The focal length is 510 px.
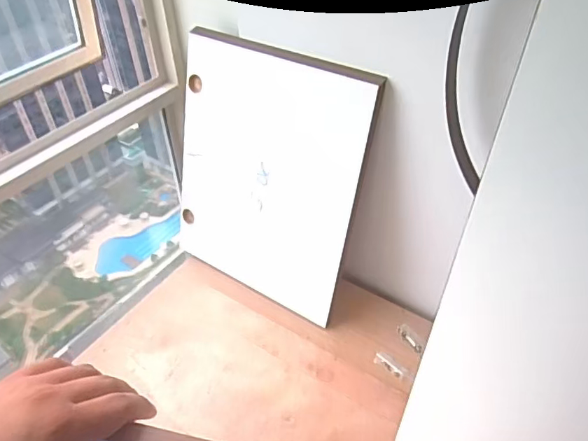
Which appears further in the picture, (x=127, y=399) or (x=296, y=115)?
(x=296, y=115)

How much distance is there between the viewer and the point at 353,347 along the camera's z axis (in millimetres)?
925

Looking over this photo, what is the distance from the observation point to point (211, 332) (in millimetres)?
966

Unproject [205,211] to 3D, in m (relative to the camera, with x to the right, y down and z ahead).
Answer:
(-0.187, -0.018, 1.070)

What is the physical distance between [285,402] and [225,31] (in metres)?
0.644

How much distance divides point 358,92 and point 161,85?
1.590ft

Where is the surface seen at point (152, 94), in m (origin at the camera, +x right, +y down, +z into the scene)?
(-0.298, -0.266, 1.064)

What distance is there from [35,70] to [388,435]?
974mm

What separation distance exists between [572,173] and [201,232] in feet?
2.295

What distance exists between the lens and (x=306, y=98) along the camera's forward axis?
83.0 cm

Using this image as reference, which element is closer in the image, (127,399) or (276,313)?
(127,399)

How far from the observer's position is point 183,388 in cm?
87.5

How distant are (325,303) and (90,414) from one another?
657 mm

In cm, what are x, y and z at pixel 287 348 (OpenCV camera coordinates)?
(-1.2, 23.3, 93.1)

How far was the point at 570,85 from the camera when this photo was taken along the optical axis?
655mm

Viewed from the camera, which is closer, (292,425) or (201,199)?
(292,425)

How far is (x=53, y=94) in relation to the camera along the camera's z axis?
1.147m

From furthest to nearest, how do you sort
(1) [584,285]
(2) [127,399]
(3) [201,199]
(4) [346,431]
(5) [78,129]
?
(3) [201,199] > (5) [78,129] > (4) [346,431] > (1) [584,285] > (2) [127,399]

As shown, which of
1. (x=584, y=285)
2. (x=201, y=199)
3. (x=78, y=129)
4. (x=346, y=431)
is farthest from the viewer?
(x=201, y=199)

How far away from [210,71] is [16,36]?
0.434 meters

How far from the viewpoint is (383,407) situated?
0.833 m

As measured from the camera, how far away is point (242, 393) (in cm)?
87.1

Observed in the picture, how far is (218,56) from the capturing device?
35.65 inches
